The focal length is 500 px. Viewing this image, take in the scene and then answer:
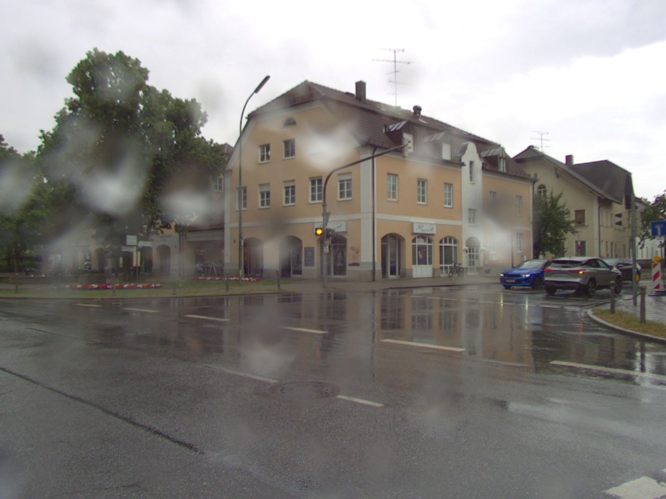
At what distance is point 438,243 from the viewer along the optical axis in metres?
34.4

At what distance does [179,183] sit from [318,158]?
890cm

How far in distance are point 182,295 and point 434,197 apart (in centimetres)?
1902

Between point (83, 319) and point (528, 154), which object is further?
point (528, 154)

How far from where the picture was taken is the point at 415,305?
32.7 meters

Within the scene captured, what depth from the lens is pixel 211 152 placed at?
30.8 meters

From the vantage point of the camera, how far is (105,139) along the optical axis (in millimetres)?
27045

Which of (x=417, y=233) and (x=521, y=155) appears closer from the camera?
(x=417, y=233)

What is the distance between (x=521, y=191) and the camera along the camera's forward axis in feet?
140

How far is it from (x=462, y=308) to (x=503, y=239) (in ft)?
25.9

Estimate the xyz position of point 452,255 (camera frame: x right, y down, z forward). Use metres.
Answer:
(9.42, 0.44, 39.70)

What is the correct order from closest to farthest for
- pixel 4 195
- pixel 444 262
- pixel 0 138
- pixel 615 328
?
1. pixel 615 328
2. pixel 444 262
3. pixel 4 195
4. pixel 0 138

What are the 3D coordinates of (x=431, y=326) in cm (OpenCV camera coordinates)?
(664, 503, 3383)

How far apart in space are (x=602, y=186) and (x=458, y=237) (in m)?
34.8

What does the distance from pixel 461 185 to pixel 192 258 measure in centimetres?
2197

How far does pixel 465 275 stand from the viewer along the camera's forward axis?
119ft

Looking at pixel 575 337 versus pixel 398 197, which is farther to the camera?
pixel 398 197

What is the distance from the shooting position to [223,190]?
1721 inches

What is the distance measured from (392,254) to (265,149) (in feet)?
37.5

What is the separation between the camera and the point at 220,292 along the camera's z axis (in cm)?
2315

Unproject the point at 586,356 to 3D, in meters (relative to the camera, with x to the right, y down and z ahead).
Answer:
(26.97, 11.12, 54.33)

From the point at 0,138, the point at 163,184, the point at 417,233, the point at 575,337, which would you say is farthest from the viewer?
the point at 0,138

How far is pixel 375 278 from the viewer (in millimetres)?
29925
